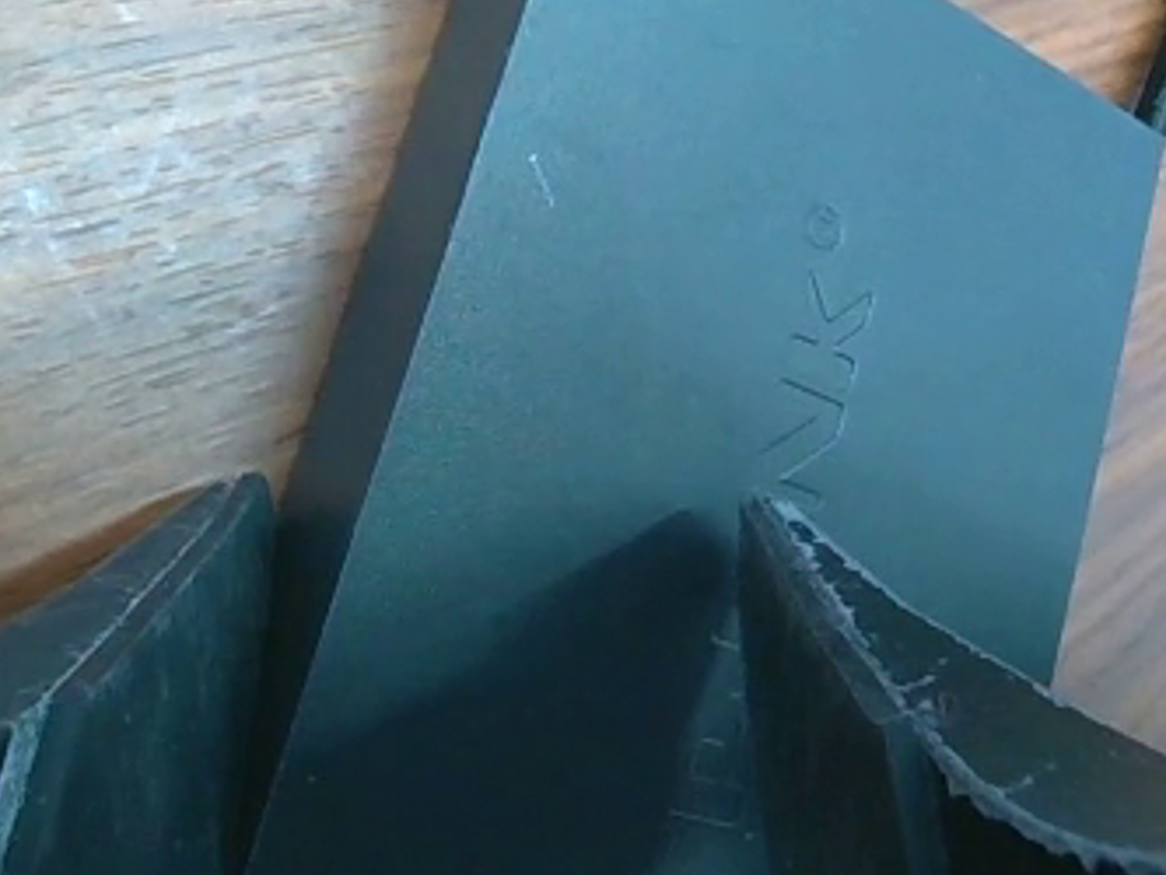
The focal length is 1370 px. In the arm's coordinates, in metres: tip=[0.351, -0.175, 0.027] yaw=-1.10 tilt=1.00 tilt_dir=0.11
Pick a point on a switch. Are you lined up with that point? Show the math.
Switch: at (740, 330)
Going straight down, the gripper lands at: (510, 526)
Error right in the picture ≈ 0.024 m
Error up in the picture ≈ 0.021 m
Picture right, in the arm's axes = (cos(yaw), sin(yaw)) = (cos(-1.10), sin(-1.10)) = (0.454, -0.891)
Picture up, in the arm's axes = (-sin(yaw), cos(yaw)) = (0.891, 0.454)
Move = error right × picture right + error up × picture up = 0.024 × (0.454, -0.891) + 0.021 × (0.891, 0.454) = (0.030, -0.012) m
Goal = tip + move = (0.351, -0.175) + (0.030, -0.012) = (0.381, -0.187) m
Length of the move = √(0.030² + (-0.012)²) = 0.032 m
Lined up (within 0.02 m)? 0.032 ≥ 0.02, so no
